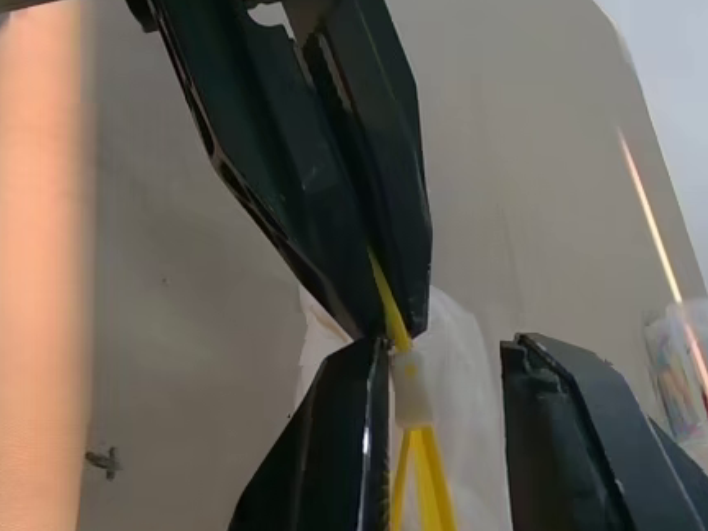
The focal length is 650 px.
Q1. between the point at (694,312) and the small white slider at (410,389) which is further from camera
A1. point at (694,312)

Q2. between the yellow strip at (389,305) and the point at (112,213) which is further from camera
A2. point at (112,213)

Q3. Depth reading at the point at (423,208)? Measure in inches. Roughly is fine. Digits only.
A3. 4

